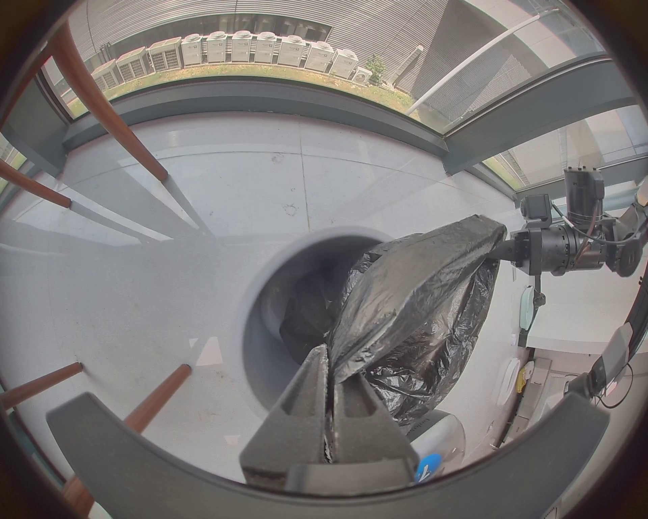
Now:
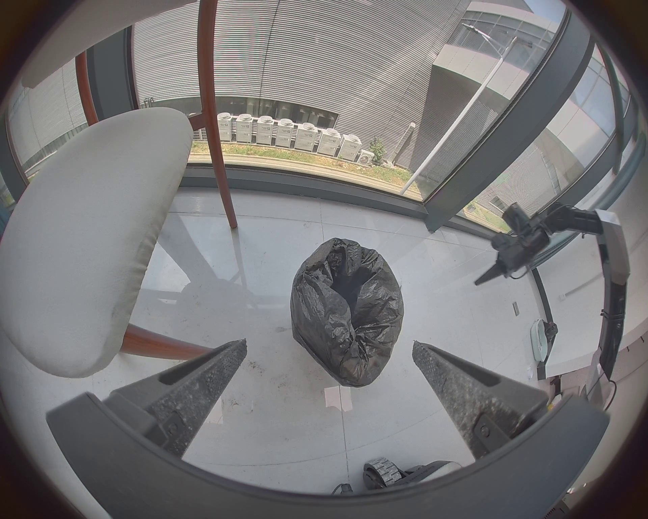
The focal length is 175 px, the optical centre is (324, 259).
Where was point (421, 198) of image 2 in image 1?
[439, 129]
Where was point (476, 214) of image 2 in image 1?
[497, 162]
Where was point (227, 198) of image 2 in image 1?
[130, 138]
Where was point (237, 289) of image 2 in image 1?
[176, 278]
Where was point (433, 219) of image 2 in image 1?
[453, 161]
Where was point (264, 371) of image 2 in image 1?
[234, 382]
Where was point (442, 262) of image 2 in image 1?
[458, 216]
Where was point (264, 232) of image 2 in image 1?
[208, 177]
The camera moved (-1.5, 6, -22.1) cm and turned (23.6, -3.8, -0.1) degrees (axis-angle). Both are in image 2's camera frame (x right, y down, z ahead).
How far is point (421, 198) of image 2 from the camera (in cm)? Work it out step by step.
Same point in image 1: (439, 129)
Lens distortion: too large to triangulate
Depth by eye ~ 90.6 cm
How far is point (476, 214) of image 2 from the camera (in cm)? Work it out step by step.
Same point in image 1: (497, 162)
Lens distortion: too large to triangulate
Depth by eye ~ 108.0 cm
